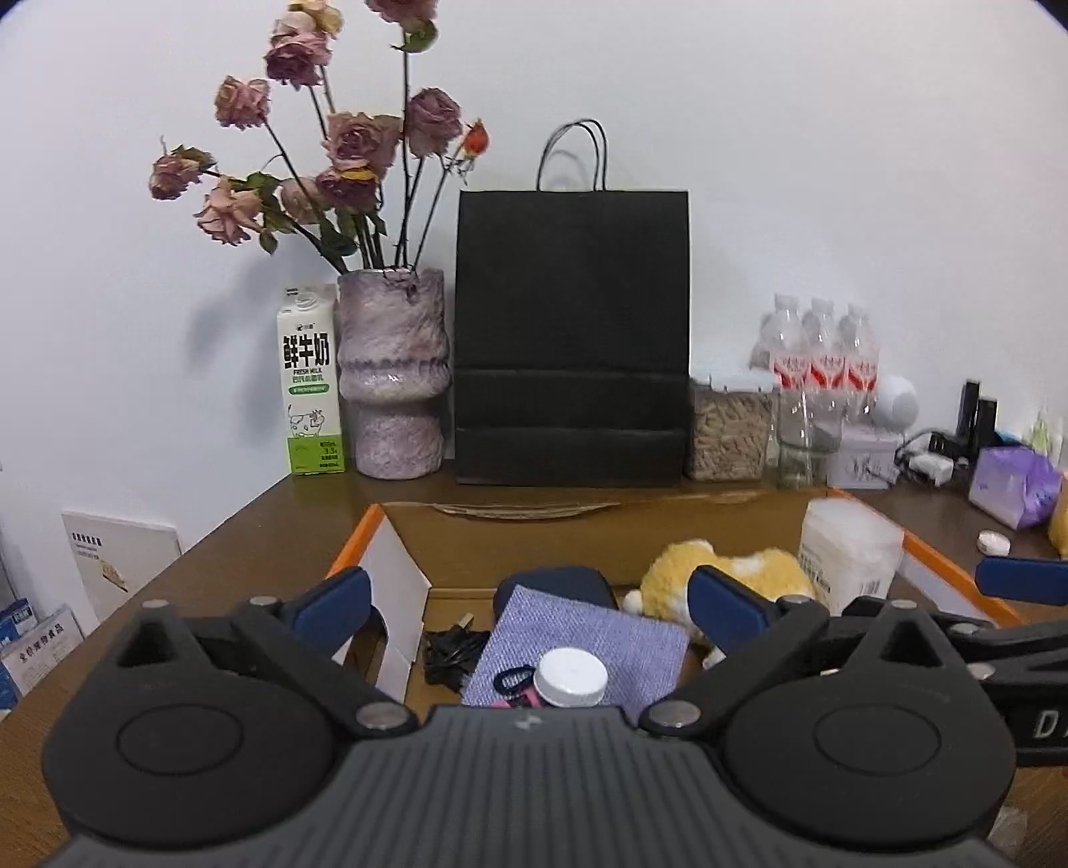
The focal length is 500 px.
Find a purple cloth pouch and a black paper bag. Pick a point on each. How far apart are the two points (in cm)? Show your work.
Purple cloth pouch: pixel (601, 635), depth ~ 23.6 cm
Black paper bag: pixel (571, 334), depth ~ 52.8 cm
Offset across the image ~ 21.5 cm
Depth offset = 52.8 - 23.6 = 29.2 cm
Total distance = sqrt(offset across the image**2 + depth offset**2) = sqrt(21.5**2 + 29.2**2) = 36.3 cm
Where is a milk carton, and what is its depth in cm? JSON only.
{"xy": [310, 388], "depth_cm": 57.0}
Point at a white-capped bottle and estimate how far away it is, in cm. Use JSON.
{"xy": [571, 676], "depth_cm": 18.7}
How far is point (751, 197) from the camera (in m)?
0.57
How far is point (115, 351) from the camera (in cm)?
67.4
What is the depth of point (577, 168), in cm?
57.7
